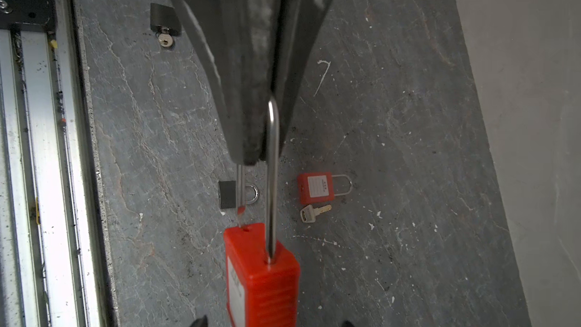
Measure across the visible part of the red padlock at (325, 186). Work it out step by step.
Physical span: about 3.7 cm
Opposite edges: (323, 172), (327, 200)
Span in pixels = sqrt((327 - 323)^2 + (200 - 172)^2) = 28 px
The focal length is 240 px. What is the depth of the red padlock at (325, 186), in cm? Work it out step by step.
Depth = focal length * physical span / span in pixels = 240 * 3.7 / 28 = 31.7 cm
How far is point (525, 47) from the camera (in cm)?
45.8
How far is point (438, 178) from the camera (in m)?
0.445
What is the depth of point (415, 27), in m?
0.474
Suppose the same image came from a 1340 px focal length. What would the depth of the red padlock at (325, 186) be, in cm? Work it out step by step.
Depth = focal length * physical span / span in pixels = 1340 * 3.7 / 28 = 177.1 cm
